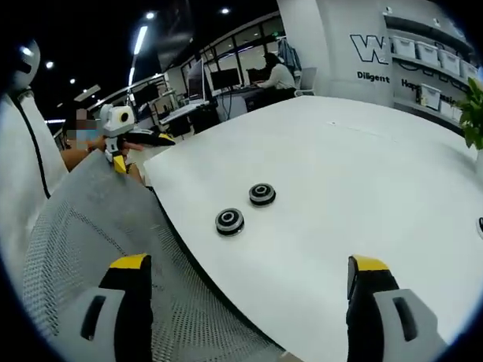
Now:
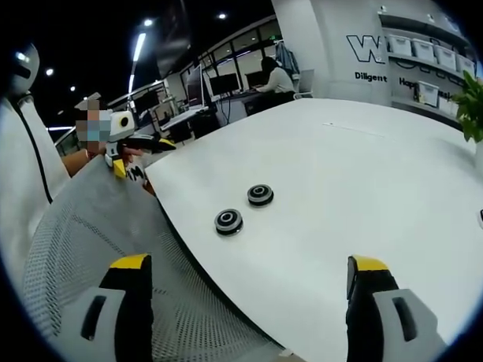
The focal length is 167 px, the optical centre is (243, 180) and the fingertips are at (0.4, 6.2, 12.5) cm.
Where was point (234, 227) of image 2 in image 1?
[236, 227]
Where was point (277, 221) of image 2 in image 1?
[279, 221]
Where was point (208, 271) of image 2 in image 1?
[208, 273]
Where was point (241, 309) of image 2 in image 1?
[241, 311]
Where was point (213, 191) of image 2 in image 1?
[212, 189]
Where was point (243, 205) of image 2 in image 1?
[244, 204]
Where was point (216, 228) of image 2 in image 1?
[216, 228]
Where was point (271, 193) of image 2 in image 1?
[273, 193]
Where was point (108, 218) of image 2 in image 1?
[107, 214]
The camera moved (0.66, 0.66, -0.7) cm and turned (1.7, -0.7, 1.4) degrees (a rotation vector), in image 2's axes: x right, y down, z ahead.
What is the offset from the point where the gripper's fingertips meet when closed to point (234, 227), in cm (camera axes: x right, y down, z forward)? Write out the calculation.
In image 1: (236, 227)
Lens distortion: small
Without the rotation = (236, 227) rotated by (-1.7, 0.7, -1.4) degrees = (239, 233)
Disparity in y = 233 − 227 = 6 px, too small to triangulate
Depth by eye ≈ 23.5 cm
Right of the camera ≈ -1.3 cm
Down from the camera ≈ 6.8 cm
From the fingertips = (right, down, depth) − fingertips = (-1.3, 6.8, 23.5) − (0.4, 6.2, 12.5) = (-1.7, 0.6, 11.0) cm
Between the fingers? no
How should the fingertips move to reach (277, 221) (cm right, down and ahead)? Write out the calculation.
In image 1: (279, 221)
Lens distortion: small
Without the rotation = (279, 221) rotated by (-1.7, 0.7, -1.4) degrees = (282, 225)
Disparity in x = 282 − 277 = 5 px, too small to triangulate
Depth by eye ≈ 24.3 cm
Right of the camera ≈ 5.1 cm
Down from the camera ≈ 6.2 cm
From the fingertips = (right, down, depth) − fingertips = (5.1, 6.2, 24.3) − (0.4, 6.2, 12.5) = (4.7, 0.0, 11.8) cm
Between the fingers? no
